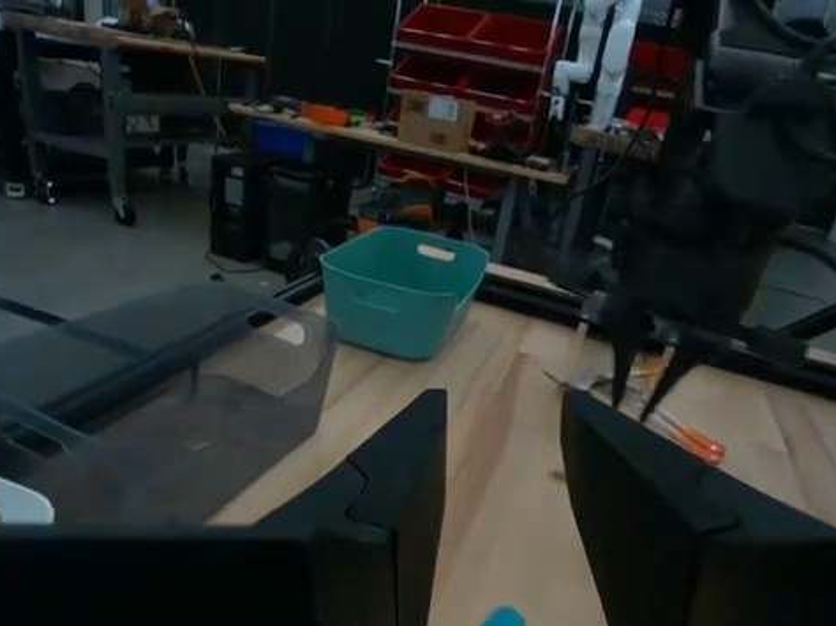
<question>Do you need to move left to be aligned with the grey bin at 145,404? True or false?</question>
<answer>true</answer>
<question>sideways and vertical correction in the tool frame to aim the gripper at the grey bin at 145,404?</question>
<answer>left by 24.7 cm, down by 14.7 cm</answer>
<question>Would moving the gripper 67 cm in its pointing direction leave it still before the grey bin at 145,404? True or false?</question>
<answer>false</answer>
